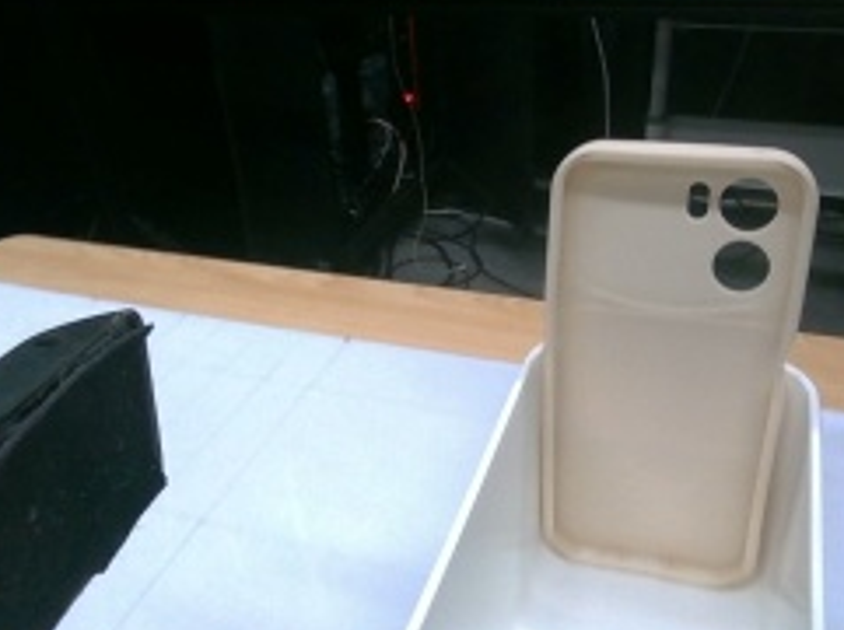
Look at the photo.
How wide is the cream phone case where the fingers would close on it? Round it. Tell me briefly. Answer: It's about 3in across.
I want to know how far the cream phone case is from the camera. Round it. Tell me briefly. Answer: It's about 10in away.
